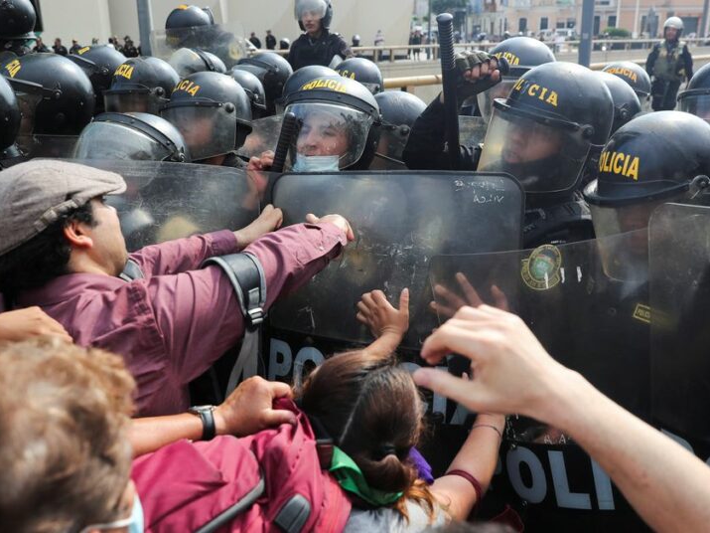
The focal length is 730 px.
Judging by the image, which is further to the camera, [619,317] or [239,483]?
[619,317]

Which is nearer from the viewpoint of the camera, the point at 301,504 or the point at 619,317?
the point at 301,504

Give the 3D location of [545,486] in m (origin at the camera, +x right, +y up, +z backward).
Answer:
(0.53, -0.61, -2.04)

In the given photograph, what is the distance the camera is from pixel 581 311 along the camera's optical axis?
2.01 meters

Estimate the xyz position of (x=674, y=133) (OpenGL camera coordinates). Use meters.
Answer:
(1.06, 0.44, -2.44)

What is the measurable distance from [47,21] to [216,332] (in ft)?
68.7

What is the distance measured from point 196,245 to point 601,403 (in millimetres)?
1554

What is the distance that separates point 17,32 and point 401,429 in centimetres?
634

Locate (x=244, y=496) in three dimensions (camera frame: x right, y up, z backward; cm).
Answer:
(-20, -41, -131)

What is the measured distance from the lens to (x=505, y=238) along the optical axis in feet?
6.99

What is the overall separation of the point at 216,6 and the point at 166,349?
22750 millimetres

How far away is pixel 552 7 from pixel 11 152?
226ft

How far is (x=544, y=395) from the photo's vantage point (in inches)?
40.5

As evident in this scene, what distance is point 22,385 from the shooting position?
0.87 metres

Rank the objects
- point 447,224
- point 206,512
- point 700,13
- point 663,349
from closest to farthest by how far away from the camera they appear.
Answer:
1. point 206,512
2. point 663,349
3. point 447,224
4. point 700,13

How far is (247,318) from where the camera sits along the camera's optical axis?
1774mm

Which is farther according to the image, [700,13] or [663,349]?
[700,13]

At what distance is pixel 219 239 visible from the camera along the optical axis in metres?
2.38

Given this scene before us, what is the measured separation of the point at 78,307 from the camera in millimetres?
1678

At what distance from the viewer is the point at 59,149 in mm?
4492

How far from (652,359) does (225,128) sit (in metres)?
2.74

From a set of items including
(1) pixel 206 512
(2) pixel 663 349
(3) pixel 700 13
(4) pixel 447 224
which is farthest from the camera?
(3) pixel 700 13

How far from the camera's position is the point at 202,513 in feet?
4.19
